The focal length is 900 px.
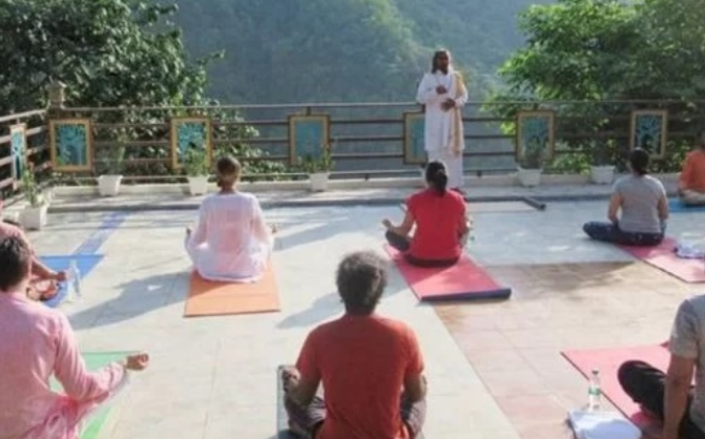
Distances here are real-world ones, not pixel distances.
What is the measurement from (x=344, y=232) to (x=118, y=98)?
5.89 meters

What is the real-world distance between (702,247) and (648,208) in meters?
0.50

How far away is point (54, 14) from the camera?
1216 centimetres

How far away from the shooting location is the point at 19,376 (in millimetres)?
3151

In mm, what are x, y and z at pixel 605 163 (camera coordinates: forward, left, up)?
(11804, -3335, 741)

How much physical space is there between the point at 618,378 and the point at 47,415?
2271 millimetres

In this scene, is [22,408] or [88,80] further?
[88,80]

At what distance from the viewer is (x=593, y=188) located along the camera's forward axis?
1056cm

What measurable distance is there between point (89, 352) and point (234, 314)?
37.6 inches

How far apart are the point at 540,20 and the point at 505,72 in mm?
980

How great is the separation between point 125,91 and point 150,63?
664 millimetres

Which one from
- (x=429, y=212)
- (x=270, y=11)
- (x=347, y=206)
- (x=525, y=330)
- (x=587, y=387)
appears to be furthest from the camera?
(x=270, y=11)

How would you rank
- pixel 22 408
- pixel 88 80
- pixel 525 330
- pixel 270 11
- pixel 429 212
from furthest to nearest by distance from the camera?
pixel 270 11 > pixel 88 80 > pixel 429 212 > pixel 525 330 > pixel 22 408

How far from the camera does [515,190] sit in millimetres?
10514

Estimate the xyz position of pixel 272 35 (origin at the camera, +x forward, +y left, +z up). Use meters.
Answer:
(25.09, 2.23, 5.16)

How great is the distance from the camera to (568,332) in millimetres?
4873

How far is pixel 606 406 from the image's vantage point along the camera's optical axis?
377 centimetres

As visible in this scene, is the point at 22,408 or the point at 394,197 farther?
the point at 394,197

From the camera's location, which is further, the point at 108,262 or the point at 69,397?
the point at 108,262

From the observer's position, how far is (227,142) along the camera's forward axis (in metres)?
11.0

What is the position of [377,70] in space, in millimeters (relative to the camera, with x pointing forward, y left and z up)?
(24487, -690, 4059)

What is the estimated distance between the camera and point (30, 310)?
317cm

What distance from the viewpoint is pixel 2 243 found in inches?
126
